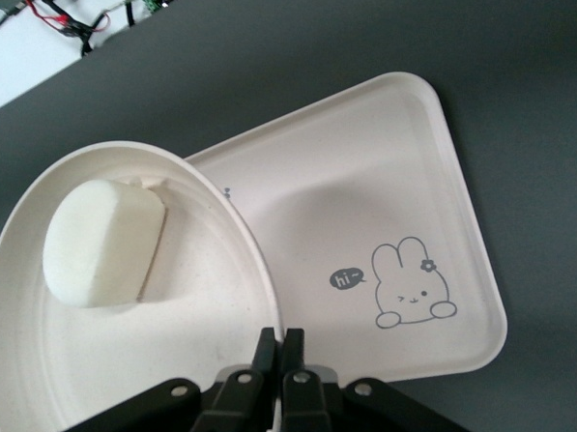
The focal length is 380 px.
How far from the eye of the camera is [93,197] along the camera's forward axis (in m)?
0.19

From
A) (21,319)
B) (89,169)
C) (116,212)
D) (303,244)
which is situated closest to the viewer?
(116,212)

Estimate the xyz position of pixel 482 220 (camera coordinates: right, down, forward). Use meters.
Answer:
(0.138, 0.003, 0.260)

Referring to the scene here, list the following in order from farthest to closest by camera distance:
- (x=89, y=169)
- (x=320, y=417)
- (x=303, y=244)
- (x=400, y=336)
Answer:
(x=303, y=244), (x=400, y=336), (x=89, y=169), (x=320, y=417)

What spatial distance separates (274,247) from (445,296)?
0.14 meters

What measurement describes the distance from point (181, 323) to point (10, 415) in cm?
11.8

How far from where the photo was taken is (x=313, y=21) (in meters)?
0.32

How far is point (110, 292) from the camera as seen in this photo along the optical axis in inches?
7.54

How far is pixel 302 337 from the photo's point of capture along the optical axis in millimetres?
151

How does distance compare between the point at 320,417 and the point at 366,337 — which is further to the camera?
the point at 366,337

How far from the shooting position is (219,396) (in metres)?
0.11

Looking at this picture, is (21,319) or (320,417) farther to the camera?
(21,319)

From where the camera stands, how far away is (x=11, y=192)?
468mm

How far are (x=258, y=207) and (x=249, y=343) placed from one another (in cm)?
16.3

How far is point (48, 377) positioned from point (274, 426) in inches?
6.56

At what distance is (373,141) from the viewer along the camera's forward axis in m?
0.29

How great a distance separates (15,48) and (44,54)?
5.9 cm

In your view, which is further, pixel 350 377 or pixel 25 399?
pixel 350 377

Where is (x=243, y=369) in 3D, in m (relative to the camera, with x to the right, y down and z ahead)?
(-0.015, 0.052, 0.126)

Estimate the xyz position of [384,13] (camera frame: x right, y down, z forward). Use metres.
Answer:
(0.076, -0.162, 0.297)

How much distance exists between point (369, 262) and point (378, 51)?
16.7 centimetres

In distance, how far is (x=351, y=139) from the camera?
11.77 inches

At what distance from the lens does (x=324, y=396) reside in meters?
0.11
